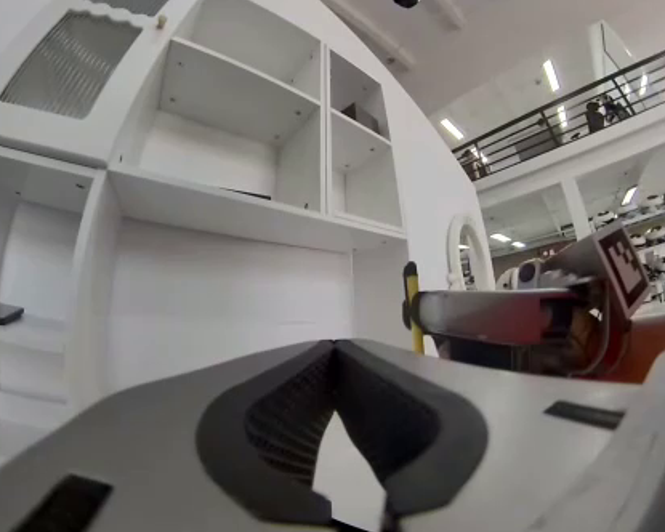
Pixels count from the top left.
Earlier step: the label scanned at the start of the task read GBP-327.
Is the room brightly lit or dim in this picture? Brightly lit
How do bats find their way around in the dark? Many bats use echolocation, making sounds and listening for the echoes.
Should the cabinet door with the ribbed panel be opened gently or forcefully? Gently
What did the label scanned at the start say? GBP-327
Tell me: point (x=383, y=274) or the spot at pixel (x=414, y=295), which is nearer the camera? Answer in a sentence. Depth-wise, of point (x=383, y=274) and the spot at pixel (x=414, y=295), the nearer is the spot at pixel (x=414, y=295).
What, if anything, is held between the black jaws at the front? Nothing
